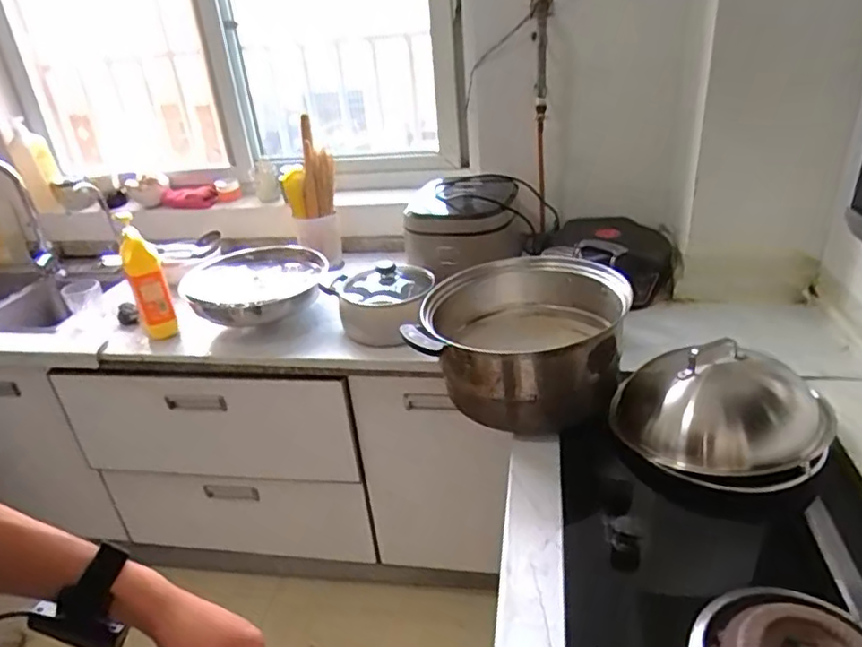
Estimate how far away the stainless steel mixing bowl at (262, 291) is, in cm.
147.2
